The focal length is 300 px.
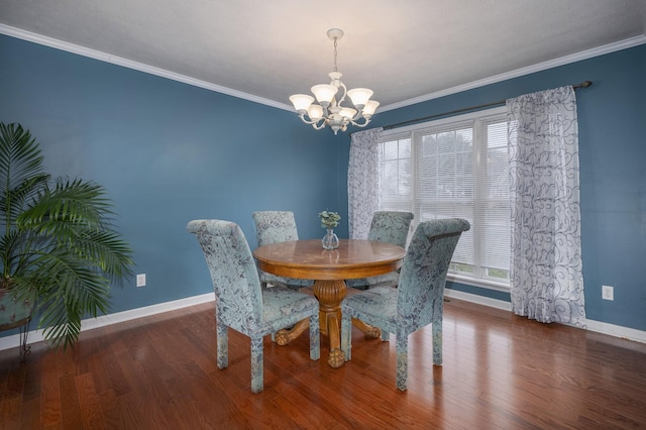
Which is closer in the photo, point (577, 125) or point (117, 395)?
point (117, 395)

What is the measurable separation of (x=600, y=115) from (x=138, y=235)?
14.7 ft

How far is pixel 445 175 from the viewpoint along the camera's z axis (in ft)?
12.2

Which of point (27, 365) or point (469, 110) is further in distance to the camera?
point (469, 110)

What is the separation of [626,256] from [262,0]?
355 centimetres

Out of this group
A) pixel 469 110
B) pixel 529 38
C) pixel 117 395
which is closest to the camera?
pixel 117 395

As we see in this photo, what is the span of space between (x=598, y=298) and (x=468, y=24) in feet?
8.64

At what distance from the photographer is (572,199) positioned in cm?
276

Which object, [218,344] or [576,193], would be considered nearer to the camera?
[218,344]

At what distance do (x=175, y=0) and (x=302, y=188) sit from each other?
8.96 ft

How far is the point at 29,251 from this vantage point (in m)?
2.43

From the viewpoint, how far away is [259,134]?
3947 millimetres

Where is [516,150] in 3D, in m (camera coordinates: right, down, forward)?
(1.98, -0.66, 3.08)

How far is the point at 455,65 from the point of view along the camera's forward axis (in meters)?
2.98

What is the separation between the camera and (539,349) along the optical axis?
92.2 inches

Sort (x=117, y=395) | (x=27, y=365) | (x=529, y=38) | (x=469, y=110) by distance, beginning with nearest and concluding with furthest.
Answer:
(x=117, y=395) → (x=27, y=365) → (x=529, y=38) → (x=469, y=110)

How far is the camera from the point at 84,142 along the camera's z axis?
2697mm

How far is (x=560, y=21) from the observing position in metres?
2.27

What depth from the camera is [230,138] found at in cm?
367

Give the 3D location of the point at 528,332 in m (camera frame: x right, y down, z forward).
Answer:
(1.82, 1.04, 2.66)

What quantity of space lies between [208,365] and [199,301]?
56.4 inches

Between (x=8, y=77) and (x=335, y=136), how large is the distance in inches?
145

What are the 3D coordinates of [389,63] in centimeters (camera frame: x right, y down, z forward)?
(64, -148, 292)
